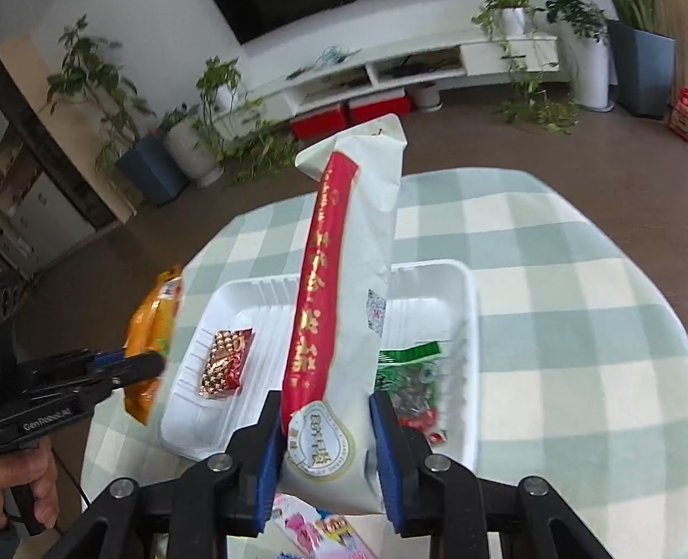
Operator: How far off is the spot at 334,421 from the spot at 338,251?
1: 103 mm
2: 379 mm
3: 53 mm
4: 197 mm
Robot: 3
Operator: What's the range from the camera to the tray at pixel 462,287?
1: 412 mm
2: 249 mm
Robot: 2
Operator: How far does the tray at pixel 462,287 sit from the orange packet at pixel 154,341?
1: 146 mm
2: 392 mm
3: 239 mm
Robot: 3
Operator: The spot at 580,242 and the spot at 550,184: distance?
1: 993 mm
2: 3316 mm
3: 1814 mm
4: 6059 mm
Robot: 1
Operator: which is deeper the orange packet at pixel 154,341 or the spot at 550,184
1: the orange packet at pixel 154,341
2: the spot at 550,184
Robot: 2
